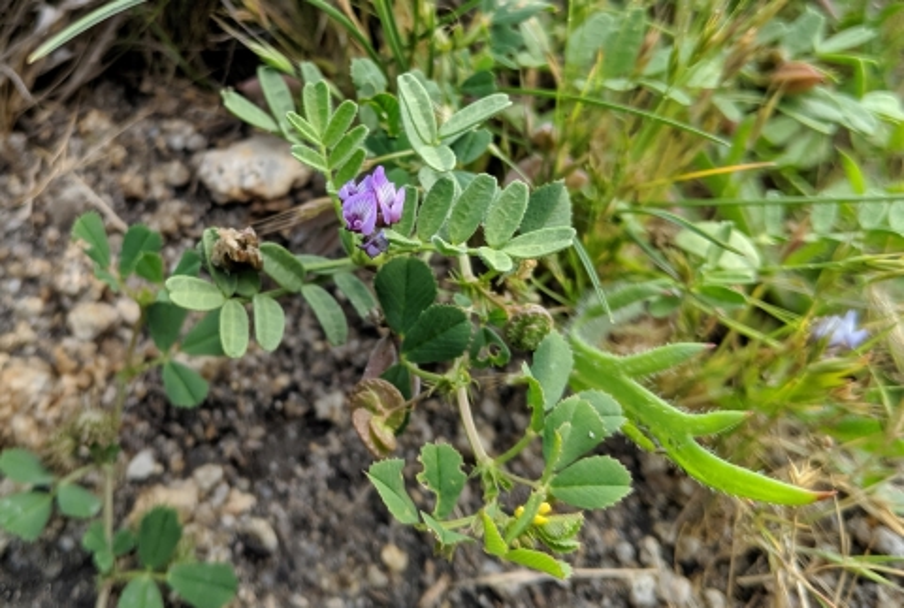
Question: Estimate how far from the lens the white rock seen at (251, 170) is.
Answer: 28.7 centimetres

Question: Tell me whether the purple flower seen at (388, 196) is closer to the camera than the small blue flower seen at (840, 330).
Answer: yes

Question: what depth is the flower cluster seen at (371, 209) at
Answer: 22.8 centimetres

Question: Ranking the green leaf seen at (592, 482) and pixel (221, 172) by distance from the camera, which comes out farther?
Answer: pixel (221, 172)

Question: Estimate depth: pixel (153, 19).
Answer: 29.4 centimetres

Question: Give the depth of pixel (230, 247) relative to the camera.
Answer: 23.4 centimetres

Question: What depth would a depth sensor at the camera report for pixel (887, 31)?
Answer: 32.1 centimetres

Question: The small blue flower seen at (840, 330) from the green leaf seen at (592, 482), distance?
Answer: 7.3 centimetres

